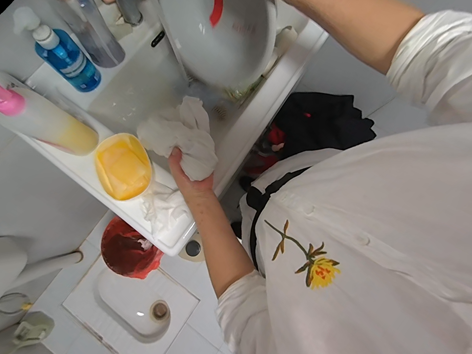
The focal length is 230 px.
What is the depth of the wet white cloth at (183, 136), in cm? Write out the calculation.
Edges: (164, 110), (205, 179)
Actual span ≈ 14.5 cm
Span in the image = √((205 − 164)² + (179 − 110)²) = 80 px
Depth = focal length × actual span ÷ span in the image = 230 × 14.5 ÷ 80 = 41.7 cm
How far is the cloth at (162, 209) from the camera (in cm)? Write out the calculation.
Edges: (148, 187), (174, 225)
Actual span ≈ 9.3 cm
Span in the image = √((174 − 148)² + (225 − 187)²) = 46 px
Depth = focal length × actual span ÷ span in the image = 230 × 9.3 ÷ 46 = 46.5 cm
